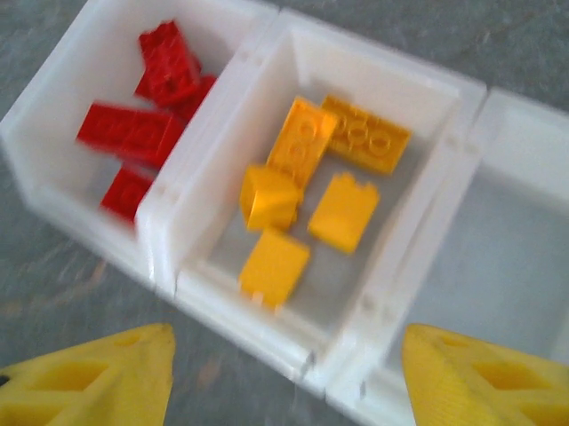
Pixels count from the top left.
Looking at the yellow brick at (340, 217), how wide is it?
=> 3.1 cm
